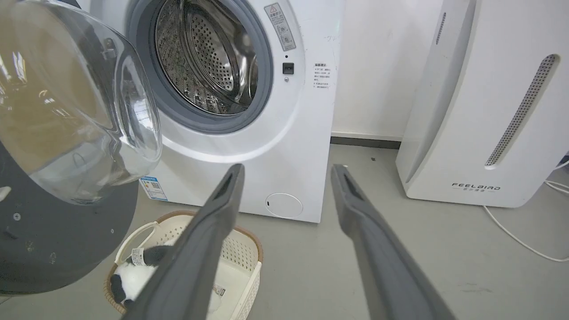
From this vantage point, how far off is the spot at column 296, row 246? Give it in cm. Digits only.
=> 65.0
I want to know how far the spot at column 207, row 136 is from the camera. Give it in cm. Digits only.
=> 58.0
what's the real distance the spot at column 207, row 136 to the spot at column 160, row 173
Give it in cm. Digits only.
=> 23.0
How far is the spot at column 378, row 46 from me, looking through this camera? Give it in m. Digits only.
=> 0.804
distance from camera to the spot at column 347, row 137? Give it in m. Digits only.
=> 1.046
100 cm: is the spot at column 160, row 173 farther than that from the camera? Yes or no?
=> no
